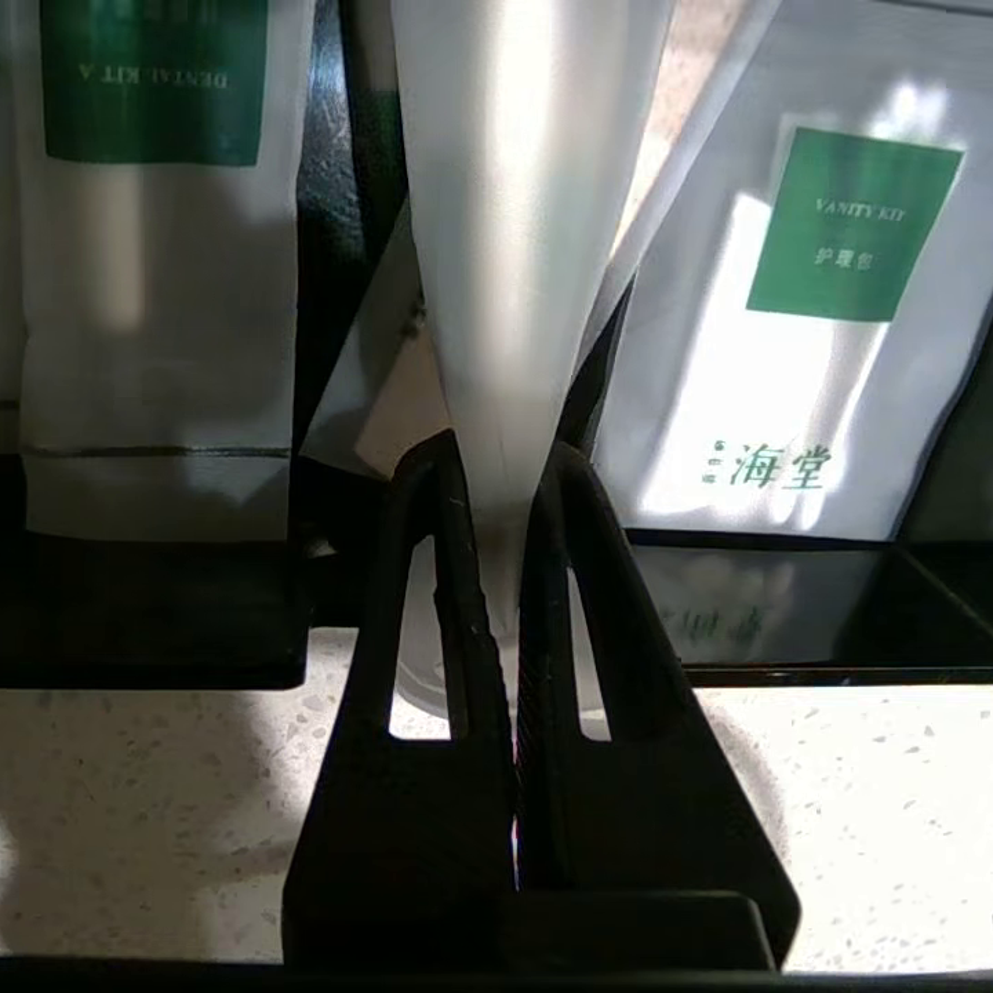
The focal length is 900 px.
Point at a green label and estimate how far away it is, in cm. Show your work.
Location: (855, 225)
Endpoints: (830, 318), (878, 140)
Size in the image = √((878 - 830)² + (318 - 140)²) = 184 px
Actual size ≈ 2.8 cm
Depth = focal length · actual size / size in the image = 900 · 2.8 / 184 = 13.7 cm
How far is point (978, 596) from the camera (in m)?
0.16
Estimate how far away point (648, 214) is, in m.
0.14
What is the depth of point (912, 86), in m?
0.13
